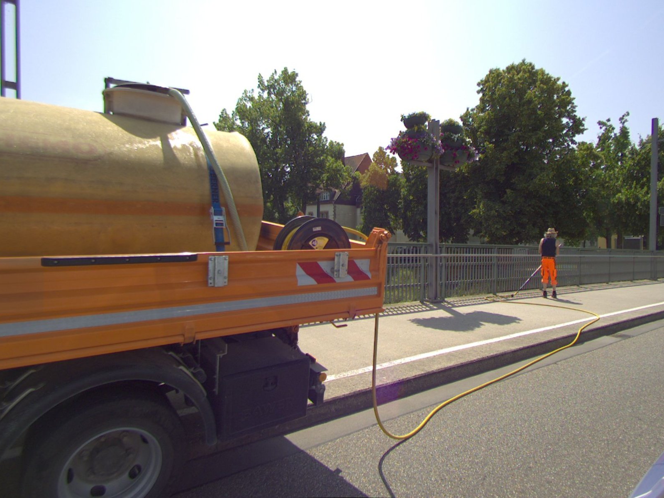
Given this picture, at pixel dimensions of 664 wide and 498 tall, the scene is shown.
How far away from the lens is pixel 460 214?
3797 centimetres

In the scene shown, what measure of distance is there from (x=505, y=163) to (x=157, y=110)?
119 ft

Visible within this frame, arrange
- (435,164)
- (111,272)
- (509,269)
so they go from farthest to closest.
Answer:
1. (509,269)
2. (435,164)
3. (111,272)

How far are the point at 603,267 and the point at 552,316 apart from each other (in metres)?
8.79

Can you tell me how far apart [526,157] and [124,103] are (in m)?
31.6

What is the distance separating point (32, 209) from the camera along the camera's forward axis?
2.06 meters

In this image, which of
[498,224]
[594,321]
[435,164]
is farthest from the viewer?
[498,224]

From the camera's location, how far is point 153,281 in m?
2.01

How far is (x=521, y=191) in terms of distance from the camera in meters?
28.9

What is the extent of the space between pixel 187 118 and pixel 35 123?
2.68 ft

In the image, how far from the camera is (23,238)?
6.82ft

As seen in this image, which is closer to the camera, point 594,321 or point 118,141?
point 118,141

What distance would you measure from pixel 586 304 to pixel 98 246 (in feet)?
33.5

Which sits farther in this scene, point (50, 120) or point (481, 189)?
point (481, 189)

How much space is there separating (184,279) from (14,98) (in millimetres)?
1421

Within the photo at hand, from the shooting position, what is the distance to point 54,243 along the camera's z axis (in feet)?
7.10

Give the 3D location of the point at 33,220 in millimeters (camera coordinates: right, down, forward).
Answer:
(-1445, -133, 2064)

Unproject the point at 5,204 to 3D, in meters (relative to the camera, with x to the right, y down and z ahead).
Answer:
(-1.52, -0.20, 1.99)

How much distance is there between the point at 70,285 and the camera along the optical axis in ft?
5.96

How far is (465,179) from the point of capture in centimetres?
3371

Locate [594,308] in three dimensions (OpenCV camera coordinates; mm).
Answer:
(5815, 1252, 8864)

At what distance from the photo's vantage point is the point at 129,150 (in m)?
2.37

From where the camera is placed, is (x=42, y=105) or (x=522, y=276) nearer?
(x=42, y=105)
